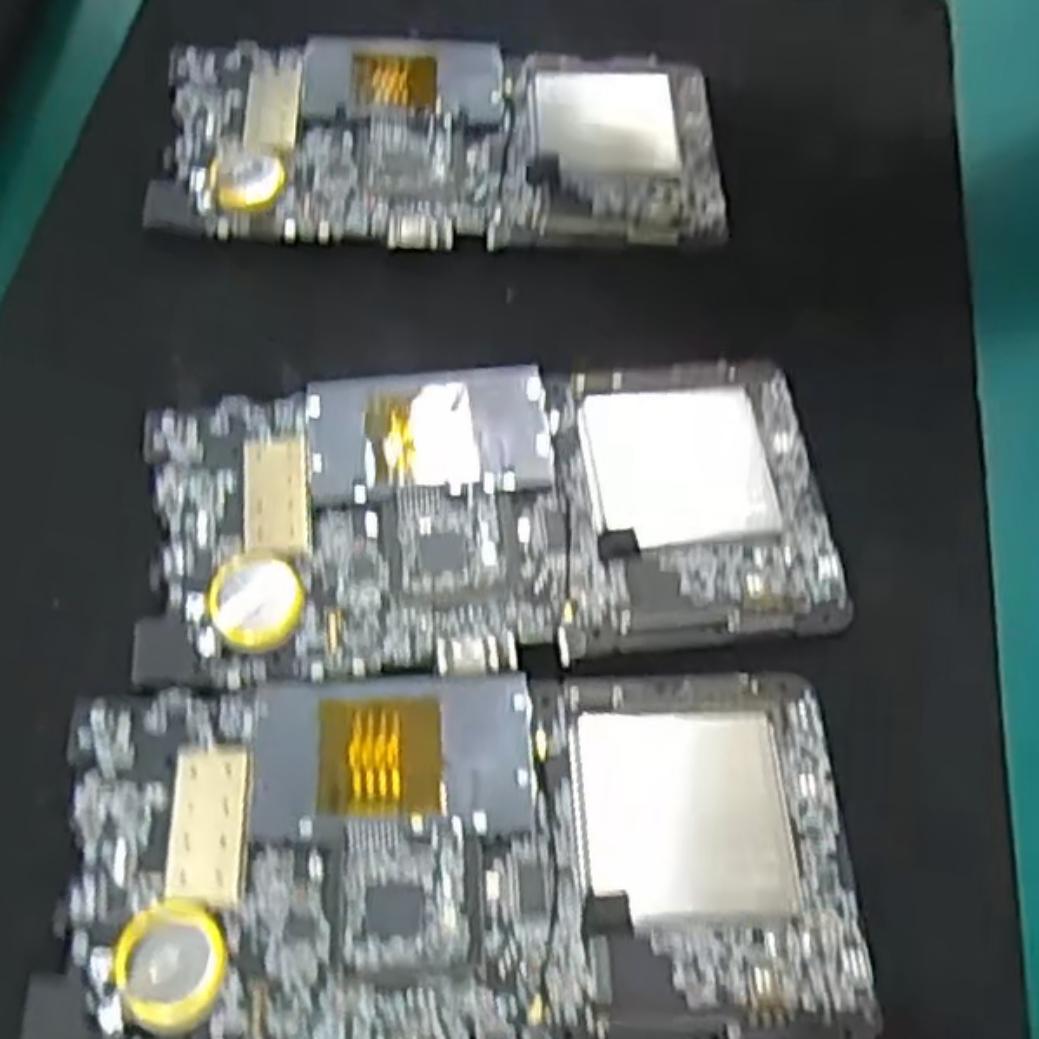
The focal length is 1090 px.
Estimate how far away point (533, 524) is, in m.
0.248
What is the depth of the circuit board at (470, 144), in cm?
30.7
